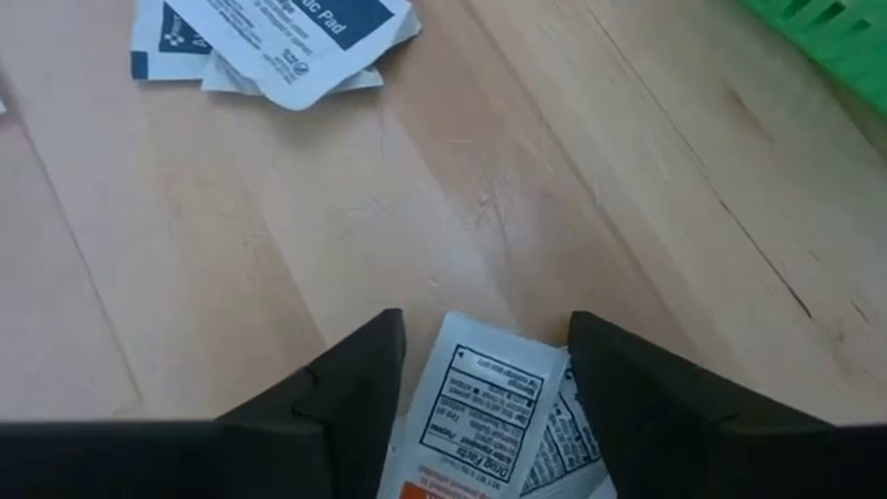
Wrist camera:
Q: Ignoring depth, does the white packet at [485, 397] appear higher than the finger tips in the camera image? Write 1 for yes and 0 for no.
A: 0
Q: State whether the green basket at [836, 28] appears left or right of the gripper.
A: Right
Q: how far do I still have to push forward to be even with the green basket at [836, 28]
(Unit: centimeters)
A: Approximately 3.2 cm
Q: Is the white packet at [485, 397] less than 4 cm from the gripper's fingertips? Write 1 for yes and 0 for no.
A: 1
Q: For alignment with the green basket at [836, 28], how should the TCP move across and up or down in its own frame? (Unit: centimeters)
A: 9.0 cm to the right, then 6.8 cm up
